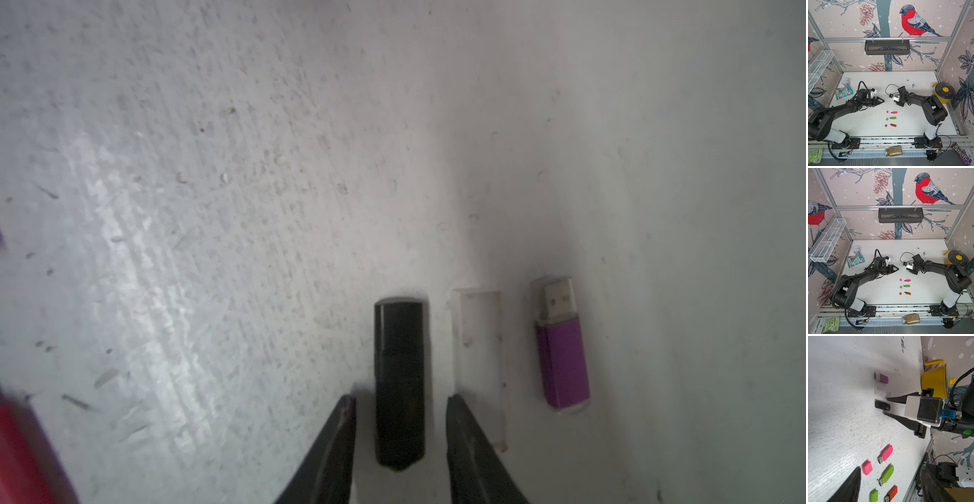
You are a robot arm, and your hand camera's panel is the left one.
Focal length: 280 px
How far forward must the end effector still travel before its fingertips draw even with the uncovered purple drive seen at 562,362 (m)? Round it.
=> Around 0.02 m forward.
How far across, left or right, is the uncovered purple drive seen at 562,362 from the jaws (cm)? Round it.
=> Best guess: 6 cm right.
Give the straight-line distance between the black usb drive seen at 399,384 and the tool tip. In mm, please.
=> That's about 9 mm.
